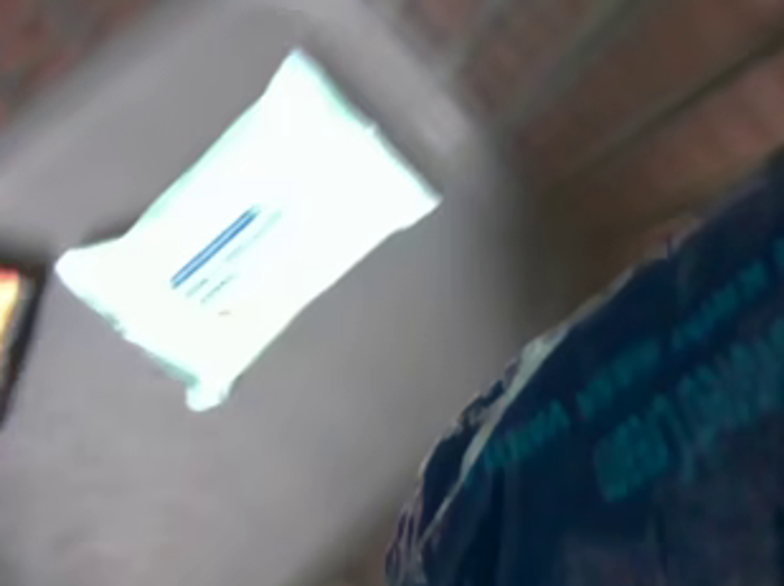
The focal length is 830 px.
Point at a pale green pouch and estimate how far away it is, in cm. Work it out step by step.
Position in the image: (298, 188)
Edge pixels: (129, 339), (370, 121)
Size in pixels = √((370 − 129)² + (339 − 121)²) = 325 px
Real size ≈ 14.1 cm
Distance from the camera = focal length × real size / size in pixels = 830 × 14.1 / 325 = 36.0 cm
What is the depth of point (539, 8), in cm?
29.1
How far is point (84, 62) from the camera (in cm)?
33.7
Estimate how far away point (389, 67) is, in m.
0.381
